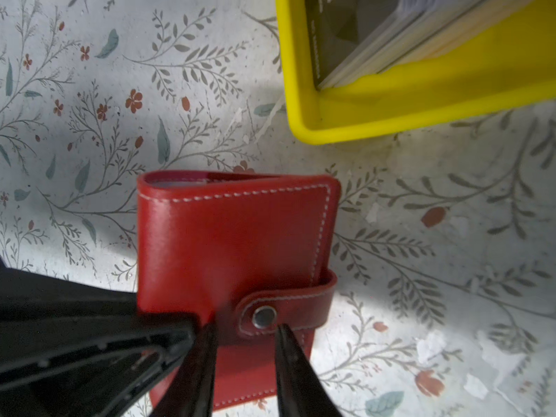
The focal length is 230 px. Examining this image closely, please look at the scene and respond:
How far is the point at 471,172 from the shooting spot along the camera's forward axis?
120 millimetres

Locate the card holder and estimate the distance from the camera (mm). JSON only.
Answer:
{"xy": [231, 245], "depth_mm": 79}

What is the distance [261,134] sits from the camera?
0.142 metres

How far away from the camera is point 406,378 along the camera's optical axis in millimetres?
135

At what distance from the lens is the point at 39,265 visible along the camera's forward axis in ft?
0.696

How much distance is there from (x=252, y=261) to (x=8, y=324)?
0.080 meters

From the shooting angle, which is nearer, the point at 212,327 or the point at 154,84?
the point at 212,327

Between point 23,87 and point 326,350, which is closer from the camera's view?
point 326,350

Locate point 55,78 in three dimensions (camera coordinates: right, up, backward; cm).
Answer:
(-20.2, 11.1, -18.3)

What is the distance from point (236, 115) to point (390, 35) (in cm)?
8.7

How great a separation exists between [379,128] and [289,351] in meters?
0.079

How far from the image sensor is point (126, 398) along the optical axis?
0.278 ft

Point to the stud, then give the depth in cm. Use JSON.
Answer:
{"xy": [263, 317], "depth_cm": 9.0}

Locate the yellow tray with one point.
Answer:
(375, 122)

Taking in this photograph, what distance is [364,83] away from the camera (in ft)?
0.406

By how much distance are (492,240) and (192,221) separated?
132 millimetres

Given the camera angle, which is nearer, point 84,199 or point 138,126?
point 138,126

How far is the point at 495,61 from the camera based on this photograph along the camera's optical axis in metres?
0.112

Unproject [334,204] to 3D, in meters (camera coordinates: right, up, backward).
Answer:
(0.019, 0.002, -0.087)

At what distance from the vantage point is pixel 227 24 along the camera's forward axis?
141 mm
